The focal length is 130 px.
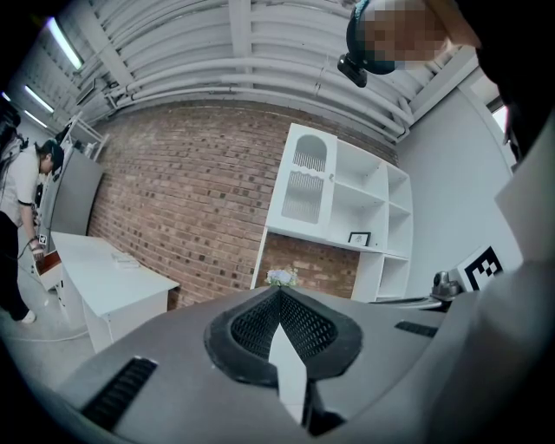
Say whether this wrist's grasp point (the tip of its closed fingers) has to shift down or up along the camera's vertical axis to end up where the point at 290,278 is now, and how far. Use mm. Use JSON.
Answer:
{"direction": "down", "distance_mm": 255}

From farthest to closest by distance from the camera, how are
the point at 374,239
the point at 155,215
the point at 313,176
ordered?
the point at 155,215 > the point at 374,239 > the point at 313,176

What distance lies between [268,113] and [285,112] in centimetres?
17.5

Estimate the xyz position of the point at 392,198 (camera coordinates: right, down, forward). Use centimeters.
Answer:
(94.7, -18.6, 87.5)

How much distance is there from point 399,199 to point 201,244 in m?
1.52

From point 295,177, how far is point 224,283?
0.80 metres

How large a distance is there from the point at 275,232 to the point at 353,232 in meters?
0.55

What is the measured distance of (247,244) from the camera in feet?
2.81

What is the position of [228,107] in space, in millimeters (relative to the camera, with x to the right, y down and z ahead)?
(-501, -1149, 1030)

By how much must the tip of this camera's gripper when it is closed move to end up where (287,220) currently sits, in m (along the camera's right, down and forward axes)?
(0.034, -0.053, 0.475)

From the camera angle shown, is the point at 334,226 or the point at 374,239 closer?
the point at 374,239

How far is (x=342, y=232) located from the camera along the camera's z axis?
2.834 feet

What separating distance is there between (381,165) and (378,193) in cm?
22.1

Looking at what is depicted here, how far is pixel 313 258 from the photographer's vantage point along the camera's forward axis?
88.3 centimetres

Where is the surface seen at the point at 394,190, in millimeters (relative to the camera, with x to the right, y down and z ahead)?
(969, -253, 869)

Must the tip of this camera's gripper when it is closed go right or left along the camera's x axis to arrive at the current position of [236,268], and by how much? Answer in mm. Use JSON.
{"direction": "left", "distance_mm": 286}

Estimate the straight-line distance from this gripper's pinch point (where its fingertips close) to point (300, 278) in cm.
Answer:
83.5

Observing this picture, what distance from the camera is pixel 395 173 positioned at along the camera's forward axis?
0.78 m

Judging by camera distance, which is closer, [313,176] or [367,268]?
[313,176]

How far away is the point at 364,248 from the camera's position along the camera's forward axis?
24.79 inches

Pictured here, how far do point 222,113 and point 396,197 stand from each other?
173.8cm

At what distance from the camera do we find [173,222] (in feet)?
2.69

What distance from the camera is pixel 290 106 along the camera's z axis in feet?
3.59

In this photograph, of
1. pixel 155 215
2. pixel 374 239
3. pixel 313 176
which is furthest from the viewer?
pixel 155 215

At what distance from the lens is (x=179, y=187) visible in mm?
862

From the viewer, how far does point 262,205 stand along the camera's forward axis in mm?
909

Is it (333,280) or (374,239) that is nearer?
(374,239)
